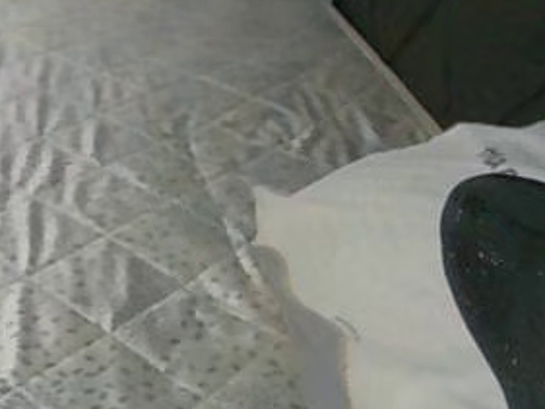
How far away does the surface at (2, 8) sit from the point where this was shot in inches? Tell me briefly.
From where the picture was taken, the surface at (2, 8) is about 45.8 inches away.
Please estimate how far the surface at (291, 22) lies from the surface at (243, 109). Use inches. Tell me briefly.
Measured point to point, the surface at (291, 22) and the surface at (243, 109) are 13.2 inches apart.
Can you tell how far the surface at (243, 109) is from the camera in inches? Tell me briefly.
The surface at (243, 109) sits 38.7 inches from the camera.
